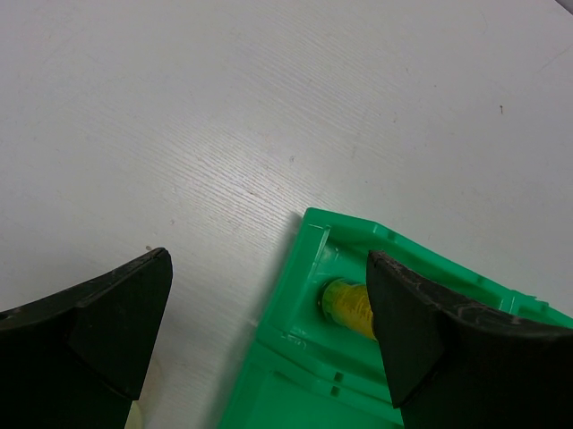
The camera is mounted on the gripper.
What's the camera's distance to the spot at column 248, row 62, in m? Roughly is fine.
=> Around 0.33 meters.
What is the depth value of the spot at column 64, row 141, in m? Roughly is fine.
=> That's 0.29 meters.
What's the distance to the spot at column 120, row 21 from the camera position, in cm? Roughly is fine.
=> I'd say 30 centimeters.
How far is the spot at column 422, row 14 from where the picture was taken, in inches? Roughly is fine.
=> It's roughly 15 inches from the lens.
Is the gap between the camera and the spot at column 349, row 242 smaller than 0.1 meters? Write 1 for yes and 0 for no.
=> 0
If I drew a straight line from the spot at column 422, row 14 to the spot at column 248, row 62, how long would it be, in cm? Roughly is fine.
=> Around 21 centimeters.
